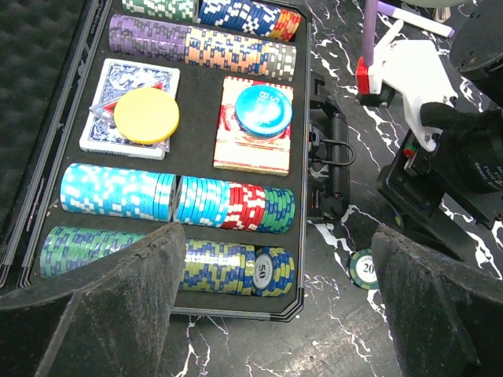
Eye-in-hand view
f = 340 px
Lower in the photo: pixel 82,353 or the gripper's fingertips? pixel 82,353
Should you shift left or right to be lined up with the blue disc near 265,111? left
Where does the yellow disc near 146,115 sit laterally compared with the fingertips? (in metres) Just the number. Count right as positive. -0.108
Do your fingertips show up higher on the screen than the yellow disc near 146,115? no
